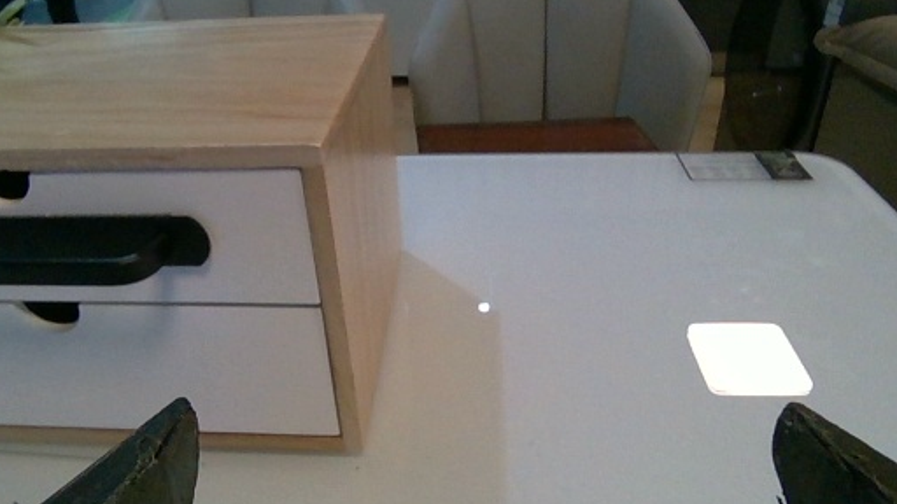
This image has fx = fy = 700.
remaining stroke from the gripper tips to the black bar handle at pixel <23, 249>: 229 millimetres
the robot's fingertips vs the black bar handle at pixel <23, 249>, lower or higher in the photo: Lower
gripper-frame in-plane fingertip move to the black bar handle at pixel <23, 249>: Left 211 millimetres; down 96 millimetres
